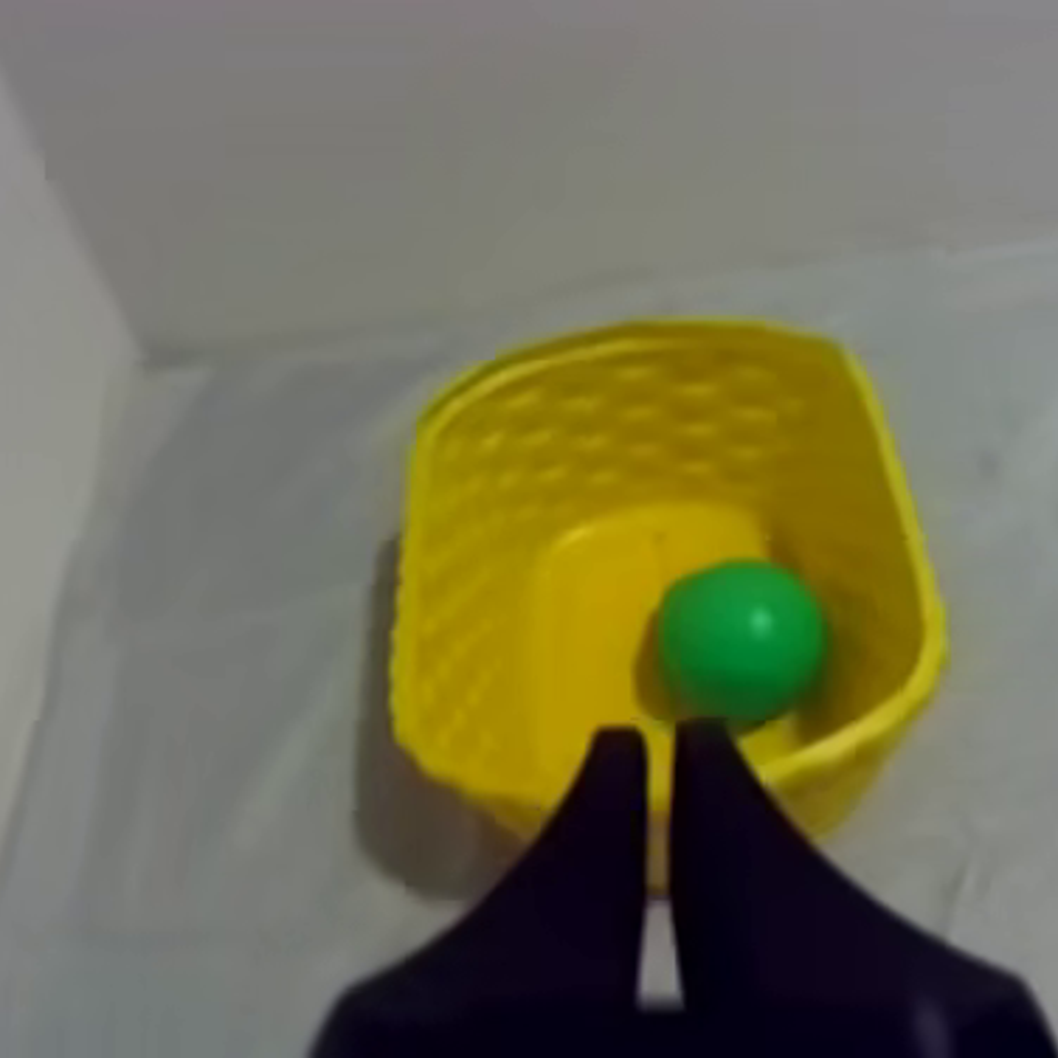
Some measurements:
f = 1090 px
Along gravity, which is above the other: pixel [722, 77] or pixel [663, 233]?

Pixel [722, 77] is higher.

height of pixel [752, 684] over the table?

Its height is 4.0cm.

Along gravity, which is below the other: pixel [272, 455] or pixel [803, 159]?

Pixel [272, 455] is lower.

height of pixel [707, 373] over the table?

It's 8.2cm up.

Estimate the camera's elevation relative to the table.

It's 41.3cm up.

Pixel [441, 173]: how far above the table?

Its height is 9.5cm.

